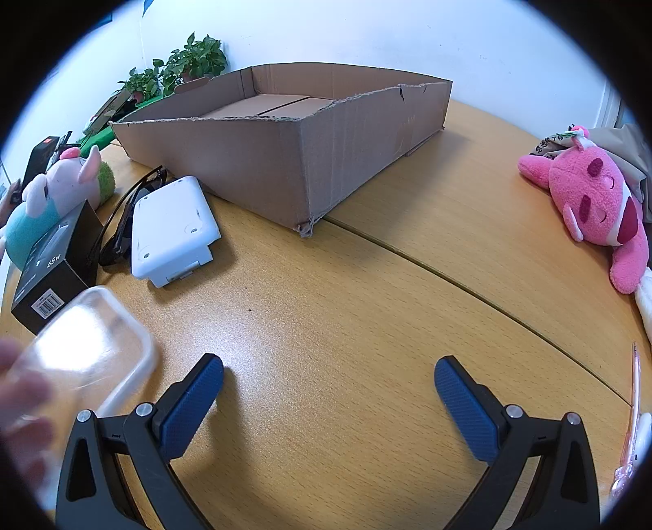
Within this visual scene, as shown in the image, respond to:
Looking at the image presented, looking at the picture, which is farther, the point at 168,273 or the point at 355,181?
the point at 355,181

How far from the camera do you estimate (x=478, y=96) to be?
0.517 m

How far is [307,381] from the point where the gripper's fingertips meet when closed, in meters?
0.025

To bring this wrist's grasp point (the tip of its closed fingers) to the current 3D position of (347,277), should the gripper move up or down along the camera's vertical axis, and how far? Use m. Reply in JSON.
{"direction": "up", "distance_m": 0.040}

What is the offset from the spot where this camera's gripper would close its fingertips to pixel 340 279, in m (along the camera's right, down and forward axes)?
(0.006, -0.038, 0.014)

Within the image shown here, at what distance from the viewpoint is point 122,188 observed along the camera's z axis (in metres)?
0.235

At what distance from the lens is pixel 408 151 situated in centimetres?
24.6

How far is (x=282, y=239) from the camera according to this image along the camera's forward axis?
6.41 inches

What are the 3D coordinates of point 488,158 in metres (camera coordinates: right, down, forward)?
(0.230, -0.178, 0.271)

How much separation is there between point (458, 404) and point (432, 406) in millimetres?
21

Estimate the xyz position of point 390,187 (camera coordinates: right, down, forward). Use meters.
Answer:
(0.055, -0.082, 0.202)

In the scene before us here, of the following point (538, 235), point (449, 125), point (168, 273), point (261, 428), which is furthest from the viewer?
point (449, 125)

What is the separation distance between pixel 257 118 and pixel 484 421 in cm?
15.7

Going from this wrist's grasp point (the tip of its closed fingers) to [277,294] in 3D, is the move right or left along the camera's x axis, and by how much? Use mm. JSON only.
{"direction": "left", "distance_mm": 29}

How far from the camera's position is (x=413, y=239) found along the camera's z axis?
0.536ft

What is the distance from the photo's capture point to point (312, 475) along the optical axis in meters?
0.083

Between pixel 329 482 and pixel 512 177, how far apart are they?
366 millimetres

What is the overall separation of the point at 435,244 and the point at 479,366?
88 mm

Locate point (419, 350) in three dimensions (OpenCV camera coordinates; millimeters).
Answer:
(46, 34, 116)

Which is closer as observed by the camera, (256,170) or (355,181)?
(256,170)

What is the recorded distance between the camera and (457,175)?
0.226 metres

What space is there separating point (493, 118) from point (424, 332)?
2.532ft

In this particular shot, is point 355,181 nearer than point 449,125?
Yes

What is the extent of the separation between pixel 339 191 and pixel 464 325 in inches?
4.64

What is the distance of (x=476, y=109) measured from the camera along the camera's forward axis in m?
0.538

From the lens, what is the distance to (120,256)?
14.1cm

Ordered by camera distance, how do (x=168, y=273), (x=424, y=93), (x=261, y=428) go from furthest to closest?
(x=424, y=93) → (x=168, y=273) → (x=261, y=428)
